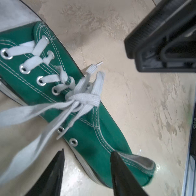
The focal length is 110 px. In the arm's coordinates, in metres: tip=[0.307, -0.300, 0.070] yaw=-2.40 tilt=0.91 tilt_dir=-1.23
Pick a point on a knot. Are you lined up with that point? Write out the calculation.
Knot: at (82, 98)
Spot straight below the gripper: (78, 154)
Offset right in the image ≈ -0.013 m (measured parallel to the ground, though from here the point appears right of the landing spot)
Offset up in the image ≈ 0.044 m
Image right, in the arm's axes = (cos(yaw), sin(yaw)) = (cos(-2.40), sin(-2.40)) = (-0.737, -0.675)
Image up, in the arm's axes = (-sin(yaw), cos(yaw)) = (0.675, -0.737)
Move = offset right · image right + offset up · image up = -0.013 · (-0.737, -0.675) + 0.044 · (0.675, -0.737) = (0.039, -0.024) m
New position = tip + move = (0.307, -0.300) + (0.039, -0.024) = (0.346, -0.324) m
Distance to move = √(0.039² + (-0.024)²) = 0.046 m
Lined up (within 0.02 m)? 0.046 ≥ 0.02, so no
